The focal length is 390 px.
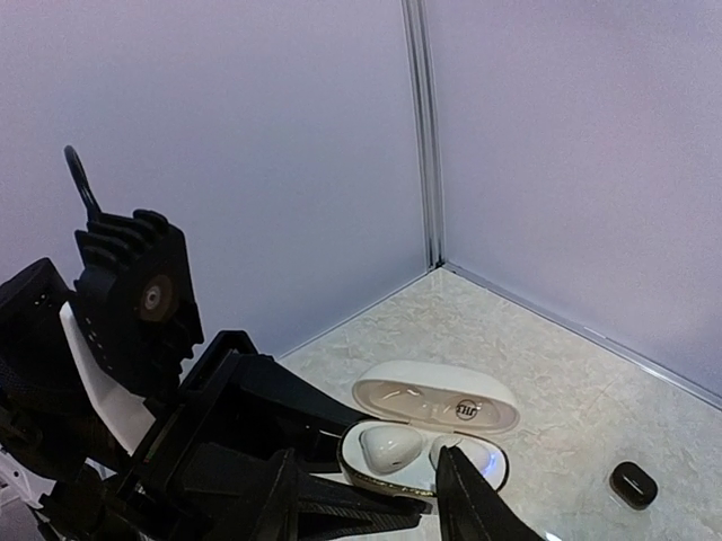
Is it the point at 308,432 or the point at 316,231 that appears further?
the point at 316,231

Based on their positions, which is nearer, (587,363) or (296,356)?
(587,363)

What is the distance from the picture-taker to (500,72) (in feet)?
1.742

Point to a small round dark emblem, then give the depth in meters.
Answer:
[468,411], 0.110 meters

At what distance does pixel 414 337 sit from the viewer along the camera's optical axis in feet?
2.097

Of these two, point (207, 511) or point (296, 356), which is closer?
point (207, 511)

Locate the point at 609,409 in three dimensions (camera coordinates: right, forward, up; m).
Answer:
(0.347, 0.439, -0.198)

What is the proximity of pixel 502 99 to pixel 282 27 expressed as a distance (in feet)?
1.181

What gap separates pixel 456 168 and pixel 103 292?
2.290 feet

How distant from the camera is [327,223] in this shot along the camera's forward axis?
662 mm

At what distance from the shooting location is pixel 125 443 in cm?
11.6

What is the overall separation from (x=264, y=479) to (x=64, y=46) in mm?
526

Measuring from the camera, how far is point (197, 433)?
0.124 metres

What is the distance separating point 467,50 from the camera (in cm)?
55.6

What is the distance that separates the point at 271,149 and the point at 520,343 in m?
0.498

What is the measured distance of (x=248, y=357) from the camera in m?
0.153

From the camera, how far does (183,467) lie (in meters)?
0.113

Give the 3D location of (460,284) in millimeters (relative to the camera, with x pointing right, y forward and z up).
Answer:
(195, 748, -31)
